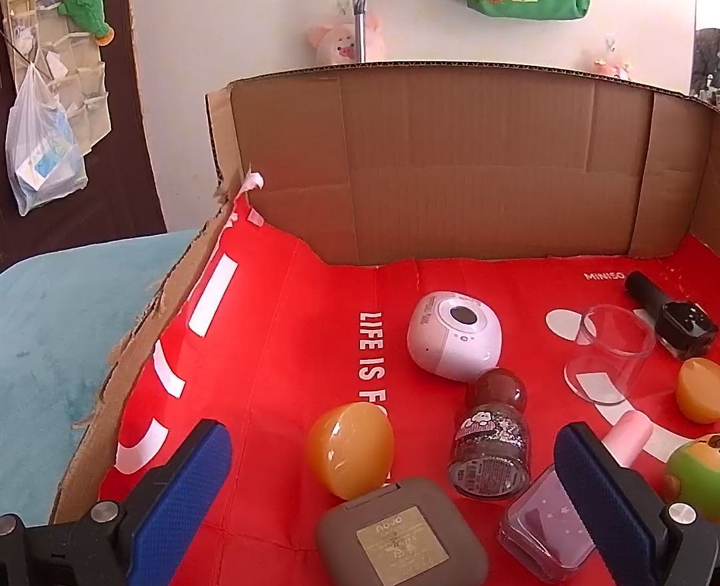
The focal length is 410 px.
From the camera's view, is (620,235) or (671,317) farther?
(620,235)

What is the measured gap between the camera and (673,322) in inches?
7.44

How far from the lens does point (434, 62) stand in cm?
21.4

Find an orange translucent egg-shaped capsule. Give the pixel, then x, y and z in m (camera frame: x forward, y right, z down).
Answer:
(351, 451), at (0.133, -0.003, 0.054)

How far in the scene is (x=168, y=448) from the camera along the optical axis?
0.442 ft

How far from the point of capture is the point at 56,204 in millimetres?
767

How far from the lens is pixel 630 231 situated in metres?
0.265

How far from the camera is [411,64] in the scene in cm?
21.5

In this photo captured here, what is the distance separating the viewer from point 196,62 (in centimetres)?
101.3

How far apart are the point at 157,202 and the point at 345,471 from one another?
139.2cm

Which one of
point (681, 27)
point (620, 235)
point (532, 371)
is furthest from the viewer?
point (681, 27)

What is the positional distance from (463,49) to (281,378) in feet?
3.564

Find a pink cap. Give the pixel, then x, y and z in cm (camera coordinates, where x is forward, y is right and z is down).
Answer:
(629, 436), at (12.7, 10.4, 5.5)

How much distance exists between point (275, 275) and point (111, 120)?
1084 mm

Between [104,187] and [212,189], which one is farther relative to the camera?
[212,189]

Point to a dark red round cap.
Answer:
[498, 390]

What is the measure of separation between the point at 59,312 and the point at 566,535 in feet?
1.222

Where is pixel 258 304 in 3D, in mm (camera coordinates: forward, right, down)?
(215, -55, 6)

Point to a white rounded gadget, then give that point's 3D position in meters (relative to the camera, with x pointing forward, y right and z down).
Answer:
(455,336), at (0.180, 0.043, 0.019)

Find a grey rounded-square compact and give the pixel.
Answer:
(401, 554)

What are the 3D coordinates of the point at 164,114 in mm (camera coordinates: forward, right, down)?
(1108, -627, -567)

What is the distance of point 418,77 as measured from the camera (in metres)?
0.219
